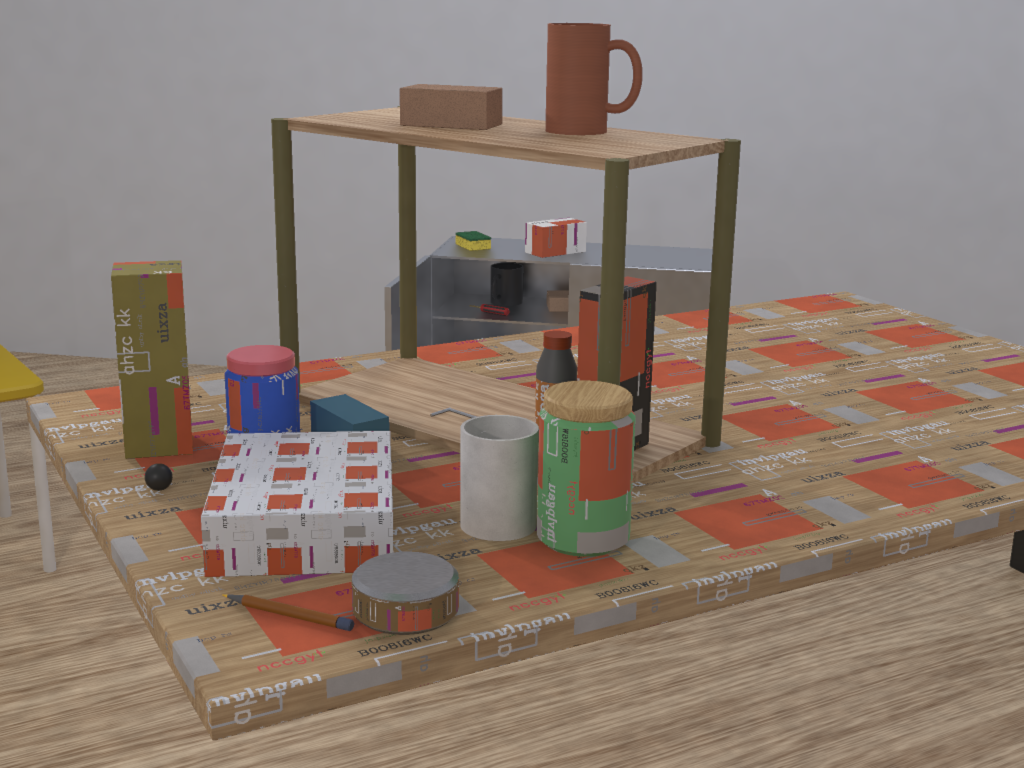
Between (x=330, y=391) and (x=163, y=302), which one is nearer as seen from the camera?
(x=163, y=302)

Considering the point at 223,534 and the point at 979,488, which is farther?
the point at 979,488

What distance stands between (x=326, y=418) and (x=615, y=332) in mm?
347

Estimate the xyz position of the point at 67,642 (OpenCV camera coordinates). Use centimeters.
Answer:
(-93.1, 54.1, 275.7)

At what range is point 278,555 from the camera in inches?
43.75

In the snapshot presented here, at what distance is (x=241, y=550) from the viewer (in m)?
1.107

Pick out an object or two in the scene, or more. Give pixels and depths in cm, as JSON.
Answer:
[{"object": "jar", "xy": [262, 390], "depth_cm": 133.4}, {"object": "can", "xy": [405, 593], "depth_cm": 101.2}]

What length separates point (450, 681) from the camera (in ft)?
8.631

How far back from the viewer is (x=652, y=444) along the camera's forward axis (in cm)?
140.6

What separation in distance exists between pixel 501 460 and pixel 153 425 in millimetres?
416

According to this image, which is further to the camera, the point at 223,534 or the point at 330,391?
the point at 330,391

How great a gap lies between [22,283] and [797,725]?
131.26 inches

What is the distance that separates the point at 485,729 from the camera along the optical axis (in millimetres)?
2467

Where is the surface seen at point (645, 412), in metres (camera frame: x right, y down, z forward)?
(0.141, 0.030, 1.388)

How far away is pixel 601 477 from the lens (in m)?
1.134

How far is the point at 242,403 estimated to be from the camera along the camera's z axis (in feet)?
4.395

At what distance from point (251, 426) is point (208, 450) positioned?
0.084m

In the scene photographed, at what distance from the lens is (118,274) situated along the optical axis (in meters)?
1.318
